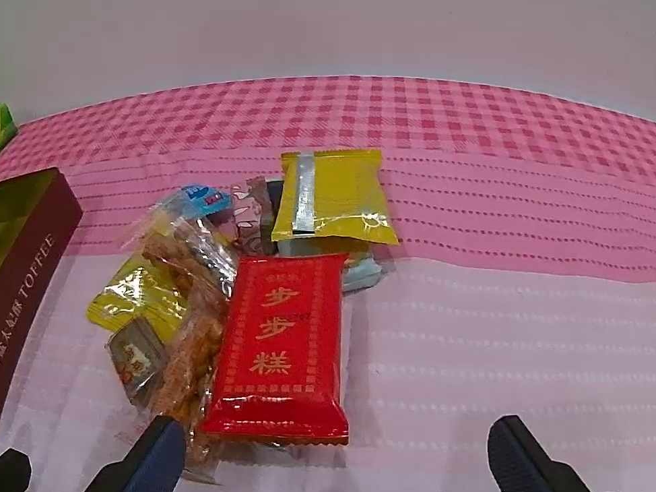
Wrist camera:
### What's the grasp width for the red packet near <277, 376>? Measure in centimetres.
5.5 cm wide.

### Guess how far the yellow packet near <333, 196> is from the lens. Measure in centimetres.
The camera is 25.0 cm from the yellow packet near <333, 196>.

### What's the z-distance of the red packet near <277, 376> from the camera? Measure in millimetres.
It's about 174 mm away.

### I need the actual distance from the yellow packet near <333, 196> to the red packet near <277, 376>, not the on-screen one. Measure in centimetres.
12.5 cm or so.

